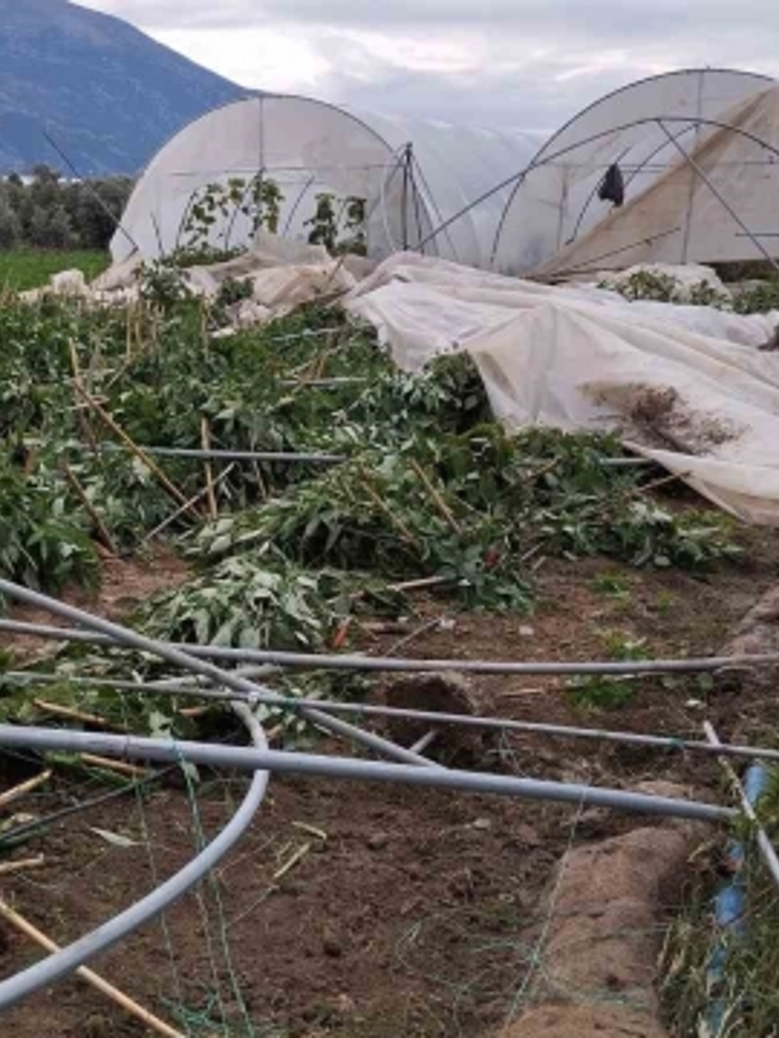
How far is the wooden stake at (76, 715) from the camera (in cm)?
455.1
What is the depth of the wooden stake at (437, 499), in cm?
712.1
